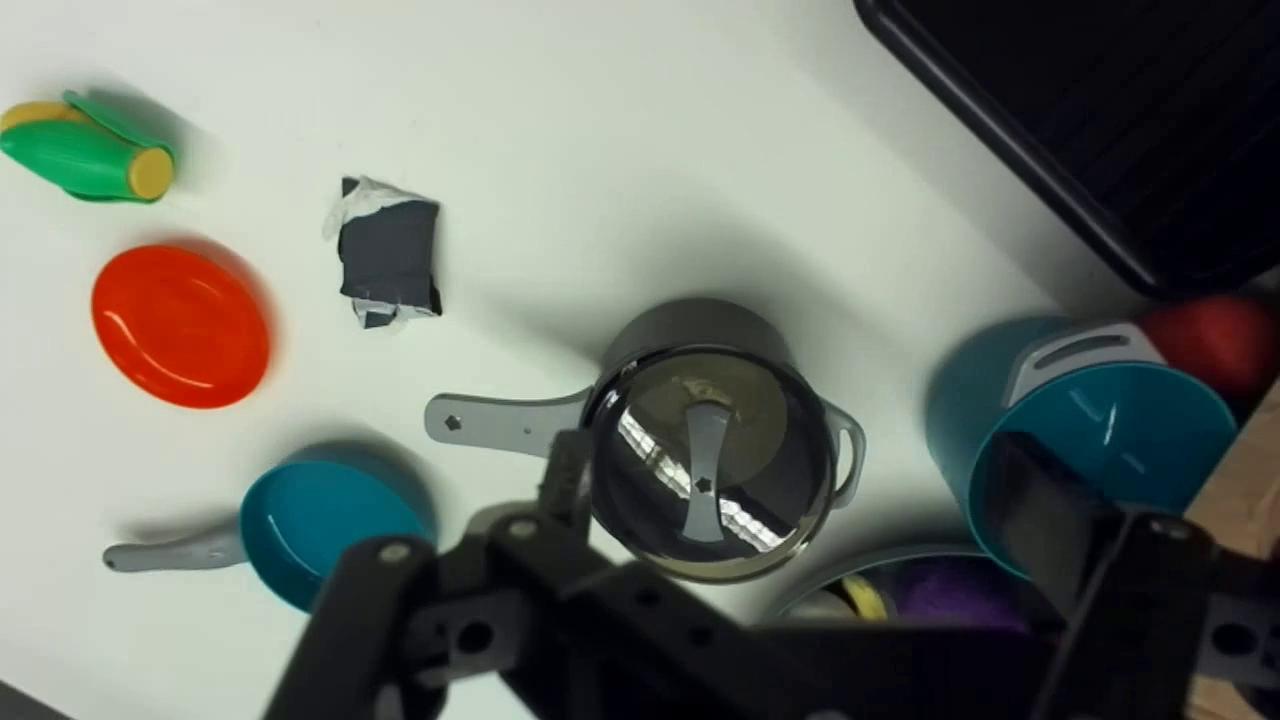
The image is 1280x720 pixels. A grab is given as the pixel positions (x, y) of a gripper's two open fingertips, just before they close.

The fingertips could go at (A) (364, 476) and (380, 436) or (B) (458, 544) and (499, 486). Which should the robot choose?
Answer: A

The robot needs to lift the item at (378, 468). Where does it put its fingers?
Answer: [[359, 490], [395, 427]]

